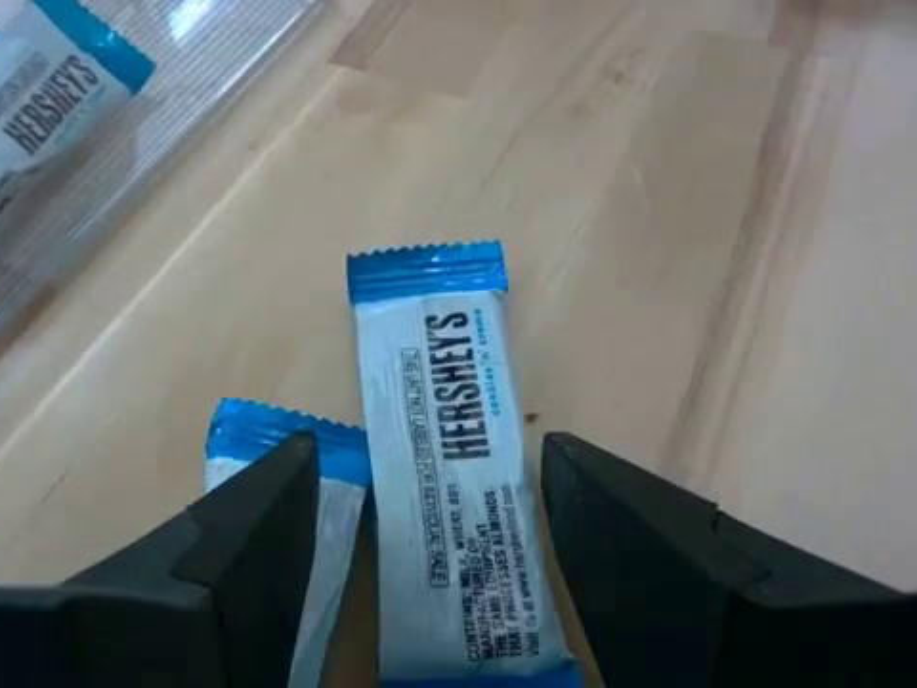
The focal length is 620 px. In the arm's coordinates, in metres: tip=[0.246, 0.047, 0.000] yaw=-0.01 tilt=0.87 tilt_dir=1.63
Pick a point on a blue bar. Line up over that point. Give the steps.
Blue bar: at (446, 459)
Where the gripper would land: (433, 458)
Offset right in the picture ≈ 0.002 m
Offset up in the picture ≈ -0.001 m
Picture right, in the arm's axes = (cos(yaw), sin(yaw)) = (cos(-0.01), sin(-0.01)) = (1.000, -0.010)
Picture up, in the arm's axes = (-sin(yaw), cos(yaw)) = (0.010, 1.000)
Move = offset right × picture right + offset up × picture up = 0.002 × (1.000, -0.010) + (-0.001) × (0.010, 1.000) = (0.002, -0.001) m
New position = tip + move = (0.246, 0.047) + (0.002, -0.001) = (0.248, 0.046) m
Distance to move = √(0.002² + (-0.001)²) = 0.002 m
Lined up already (within 0.02 m)? 0.002 < 0.02, so yes
